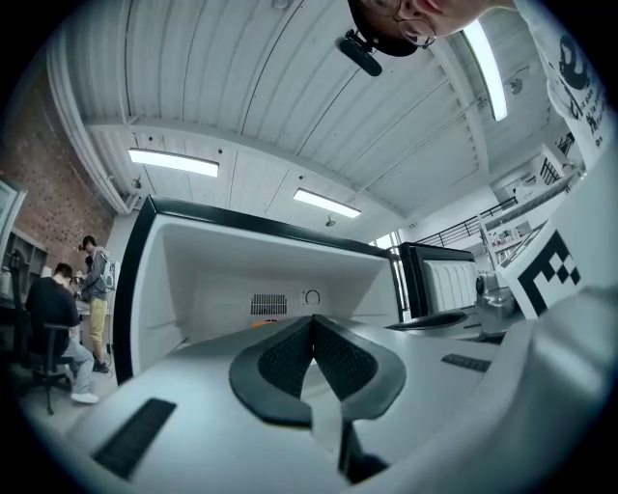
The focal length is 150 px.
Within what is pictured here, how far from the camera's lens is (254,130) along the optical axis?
133.2cm

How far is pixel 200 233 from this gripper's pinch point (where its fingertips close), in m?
0.146

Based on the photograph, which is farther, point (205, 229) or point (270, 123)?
point (270, 123)

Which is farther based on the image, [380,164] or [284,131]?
[380,164]

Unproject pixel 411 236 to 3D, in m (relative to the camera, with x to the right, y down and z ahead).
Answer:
(5.801, -0.534, 7.323)

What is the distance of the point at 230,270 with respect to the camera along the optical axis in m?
0.256

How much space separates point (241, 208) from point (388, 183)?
9.025ft

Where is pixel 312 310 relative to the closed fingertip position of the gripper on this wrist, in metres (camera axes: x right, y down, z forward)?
(-0.002, 0.114, 0.253)

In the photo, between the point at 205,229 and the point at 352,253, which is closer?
the point at 205,229

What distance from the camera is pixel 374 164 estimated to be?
6.096 feet

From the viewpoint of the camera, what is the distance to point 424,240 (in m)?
6.760

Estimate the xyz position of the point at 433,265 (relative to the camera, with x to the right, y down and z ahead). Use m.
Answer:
(0.259, 0.041, 0.252)

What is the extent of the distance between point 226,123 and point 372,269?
6.439 ft

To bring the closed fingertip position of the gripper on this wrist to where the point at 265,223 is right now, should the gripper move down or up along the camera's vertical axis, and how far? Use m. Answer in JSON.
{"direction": "up", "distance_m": 0.081}

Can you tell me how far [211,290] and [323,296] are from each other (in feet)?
0.901

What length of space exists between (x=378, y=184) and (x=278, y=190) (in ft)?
5.516

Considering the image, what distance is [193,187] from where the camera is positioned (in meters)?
1.973

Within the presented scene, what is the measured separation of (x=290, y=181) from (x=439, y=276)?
225.4 cm

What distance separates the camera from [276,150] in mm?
1536

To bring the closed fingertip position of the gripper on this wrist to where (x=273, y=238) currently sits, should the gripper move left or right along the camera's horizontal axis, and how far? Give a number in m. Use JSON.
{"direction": "left", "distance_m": 0.051}

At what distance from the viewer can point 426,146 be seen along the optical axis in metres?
1.461

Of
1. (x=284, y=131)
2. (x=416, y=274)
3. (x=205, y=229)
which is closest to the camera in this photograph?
(x=205, y=229)

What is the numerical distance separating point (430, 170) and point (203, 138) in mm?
3178

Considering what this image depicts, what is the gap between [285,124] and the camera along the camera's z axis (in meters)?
1.318

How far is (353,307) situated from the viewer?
31.9 centimetres

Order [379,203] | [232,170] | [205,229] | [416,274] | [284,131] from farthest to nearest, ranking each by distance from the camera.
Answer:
[379,203], [232,170], [284,131], [416,274], [205,229]

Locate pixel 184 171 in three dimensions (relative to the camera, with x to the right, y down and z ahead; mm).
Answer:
(-1859, -1118, 1630)
